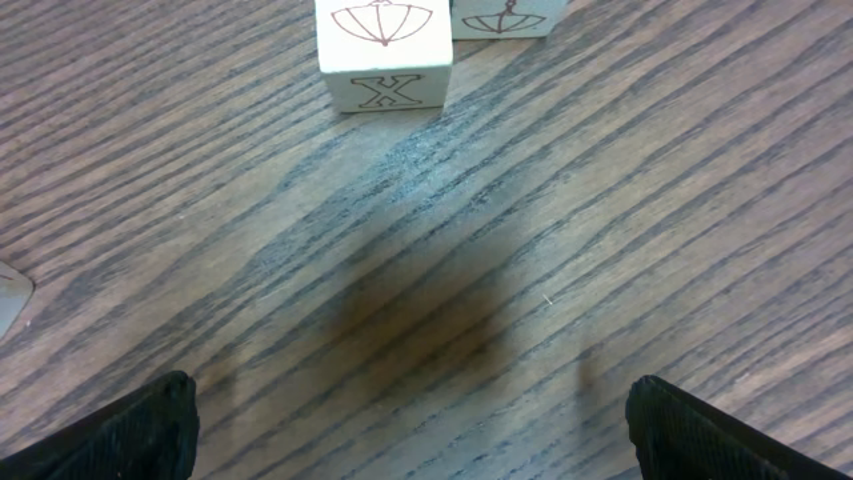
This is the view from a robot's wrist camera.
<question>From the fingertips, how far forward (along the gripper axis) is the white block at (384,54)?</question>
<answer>Around 3.1 cm to go.</answer>
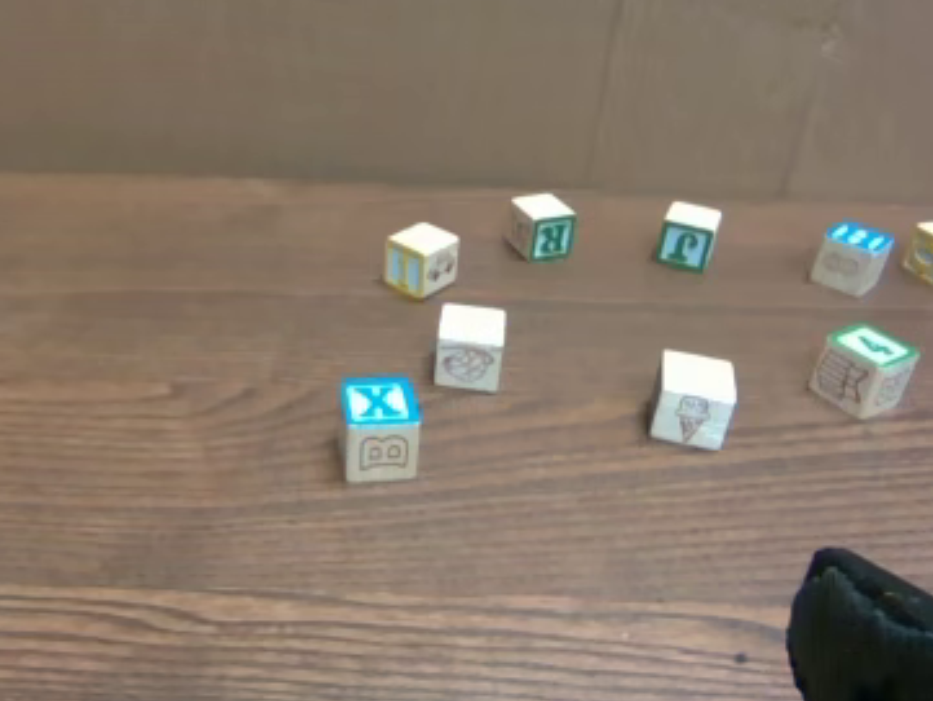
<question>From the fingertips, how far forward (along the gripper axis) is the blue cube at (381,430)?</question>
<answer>Around 20.6 cm to go.</answer>
